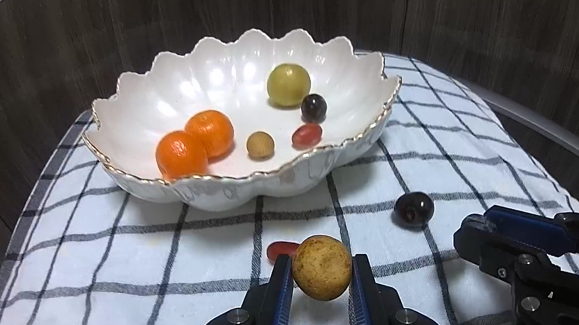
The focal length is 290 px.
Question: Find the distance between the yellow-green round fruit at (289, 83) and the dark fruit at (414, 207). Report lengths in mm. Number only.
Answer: 178

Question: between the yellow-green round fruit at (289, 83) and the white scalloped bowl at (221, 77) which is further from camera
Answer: white scalloped bowl

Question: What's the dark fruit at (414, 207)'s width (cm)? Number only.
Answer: 2.8

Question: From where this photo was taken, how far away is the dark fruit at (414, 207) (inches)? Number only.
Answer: 7.3

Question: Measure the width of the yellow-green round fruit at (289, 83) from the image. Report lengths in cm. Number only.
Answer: 4.5

